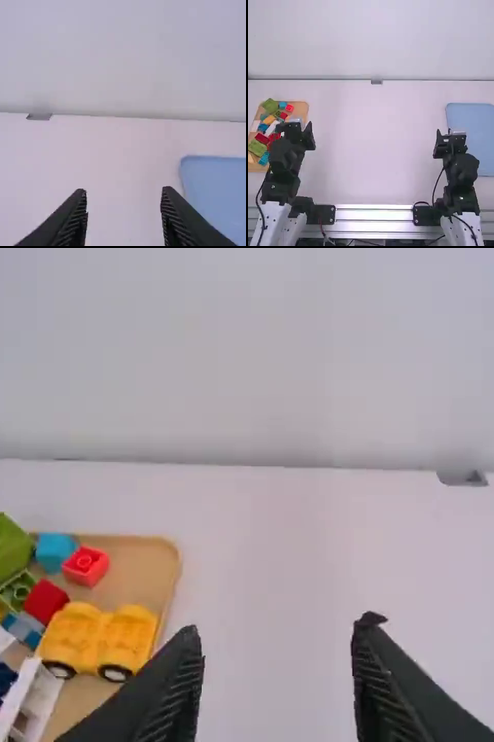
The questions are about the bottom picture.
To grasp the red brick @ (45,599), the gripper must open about 3.2 cm.
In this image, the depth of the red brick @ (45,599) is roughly 36.9 cm.
